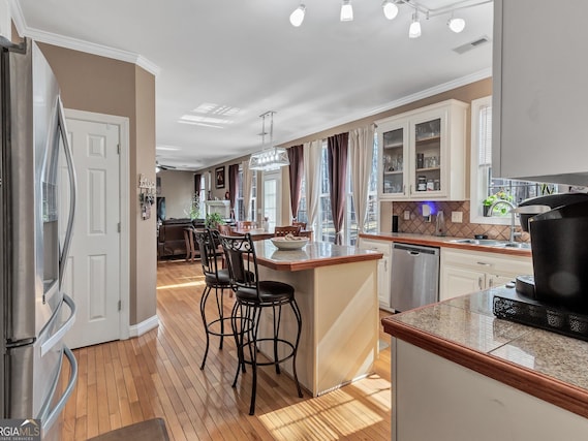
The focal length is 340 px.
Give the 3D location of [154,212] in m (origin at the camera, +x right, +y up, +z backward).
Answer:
(-1.48, 0.09, -3.62)

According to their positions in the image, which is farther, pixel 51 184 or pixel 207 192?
pixel 207 192

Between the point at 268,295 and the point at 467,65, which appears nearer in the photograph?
the point at 268,295

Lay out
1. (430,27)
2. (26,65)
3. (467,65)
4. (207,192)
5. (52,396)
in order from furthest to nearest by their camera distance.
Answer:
1. (207,192)
2. (467,65)
3. (430,27)
4. (52,396)
5. (26,65)

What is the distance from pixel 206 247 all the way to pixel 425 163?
266cm

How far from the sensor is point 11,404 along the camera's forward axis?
96cm

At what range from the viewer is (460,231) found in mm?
3815

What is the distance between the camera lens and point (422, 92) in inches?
159

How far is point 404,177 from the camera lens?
403 centimetres

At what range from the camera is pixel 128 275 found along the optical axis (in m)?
3.37

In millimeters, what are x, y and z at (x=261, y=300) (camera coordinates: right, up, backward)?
(-205, -517, -2189)

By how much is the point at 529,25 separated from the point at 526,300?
0.79 meters

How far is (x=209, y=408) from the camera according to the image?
2.21m

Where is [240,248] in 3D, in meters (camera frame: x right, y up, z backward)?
(-0.35, -0.19, -2.25)

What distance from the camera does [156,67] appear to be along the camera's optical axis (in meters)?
3.53

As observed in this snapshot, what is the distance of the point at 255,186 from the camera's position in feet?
26.8

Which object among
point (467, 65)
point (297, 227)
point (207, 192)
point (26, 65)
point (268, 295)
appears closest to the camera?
point (26, 65)

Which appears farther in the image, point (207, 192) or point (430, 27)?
point (207, 192)

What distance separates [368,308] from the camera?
2.54 m

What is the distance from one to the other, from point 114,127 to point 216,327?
7.44 ft

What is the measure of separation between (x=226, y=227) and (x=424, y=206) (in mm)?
3264

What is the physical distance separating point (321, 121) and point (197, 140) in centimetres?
307

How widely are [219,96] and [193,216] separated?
489 centimetres
